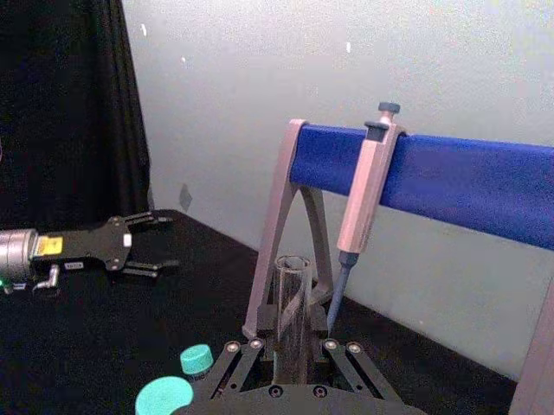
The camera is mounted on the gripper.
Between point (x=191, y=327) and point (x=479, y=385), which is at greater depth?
The farther one is point (x=191, y=327).
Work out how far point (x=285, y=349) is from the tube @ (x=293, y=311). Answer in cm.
Just about 1.6 cm.
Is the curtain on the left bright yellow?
No, the curtain on the left is black.
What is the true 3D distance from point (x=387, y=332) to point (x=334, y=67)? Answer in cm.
I'd say 36.5 cm.
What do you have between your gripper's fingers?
A clear, transparent tube is between my gripper's fingers.
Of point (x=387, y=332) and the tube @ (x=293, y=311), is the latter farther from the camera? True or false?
False
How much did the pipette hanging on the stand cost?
I can't tell its price from the photo.
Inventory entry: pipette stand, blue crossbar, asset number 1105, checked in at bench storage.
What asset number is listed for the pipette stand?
The pipette stand's asset number is 1105.
